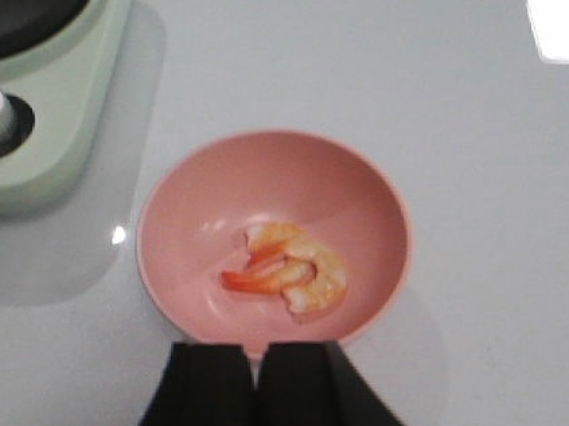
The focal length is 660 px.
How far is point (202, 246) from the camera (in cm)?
36.2
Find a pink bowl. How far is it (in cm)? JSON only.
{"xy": [296, 176], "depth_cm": 37.3}
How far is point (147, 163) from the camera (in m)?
0.429
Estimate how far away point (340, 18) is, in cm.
49.3
